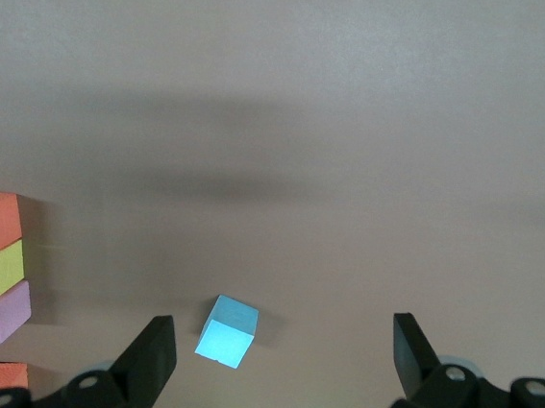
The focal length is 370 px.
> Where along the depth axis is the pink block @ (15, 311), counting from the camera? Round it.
50 cm
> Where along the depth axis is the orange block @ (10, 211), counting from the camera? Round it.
47 cm
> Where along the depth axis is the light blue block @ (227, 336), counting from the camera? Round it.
49 cm
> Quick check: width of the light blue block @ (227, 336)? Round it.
7 cm
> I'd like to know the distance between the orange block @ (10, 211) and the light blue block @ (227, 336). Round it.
32 cm
